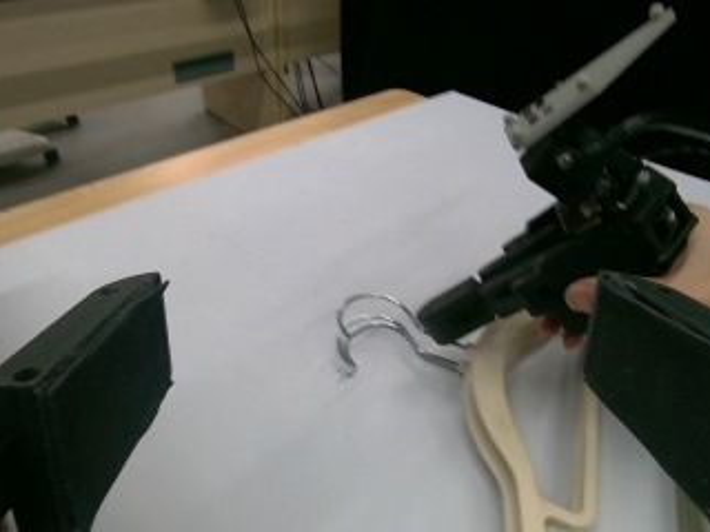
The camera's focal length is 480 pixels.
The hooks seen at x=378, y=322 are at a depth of 336 mm.
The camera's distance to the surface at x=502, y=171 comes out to 518 mm.
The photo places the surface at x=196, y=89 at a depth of 2274 mm.
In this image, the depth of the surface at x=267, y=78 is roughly 1660 mm.
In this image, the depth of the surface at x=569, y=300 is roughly 233 mm.
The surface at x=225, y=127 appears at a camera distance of 1976 mm.
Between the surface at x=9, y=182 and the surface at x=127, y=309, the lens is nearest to the surface at x=127, y=309.
